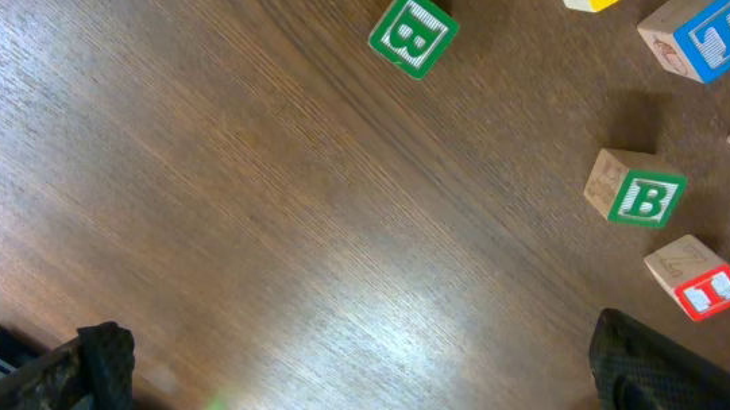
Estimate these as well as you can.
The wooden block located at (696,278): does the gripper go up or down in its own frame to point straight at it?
Down.

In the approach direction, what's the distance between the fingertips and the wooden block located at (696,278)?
~12.0 cm.

